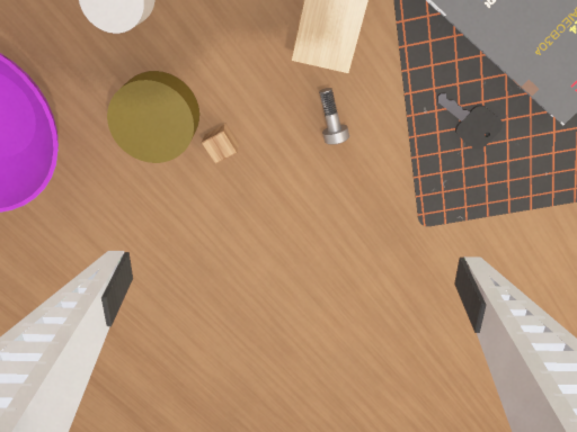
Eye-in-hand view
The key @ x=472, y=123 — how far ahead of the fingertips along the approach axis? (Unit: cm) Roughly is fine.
26 centimetres

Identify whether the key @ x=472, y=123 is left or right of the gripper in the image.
Right

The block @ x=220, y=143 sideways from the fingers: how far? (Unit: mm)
Left 55 millimetres

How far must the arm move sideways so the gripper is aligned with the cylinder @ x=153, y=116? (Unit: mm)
Left 99 millimetres

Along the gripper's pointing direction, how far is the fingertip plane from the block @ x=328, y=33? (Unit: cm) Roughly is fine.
24 centimetres

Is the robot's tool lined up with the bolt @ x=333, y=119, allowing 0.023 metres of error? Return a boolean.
False

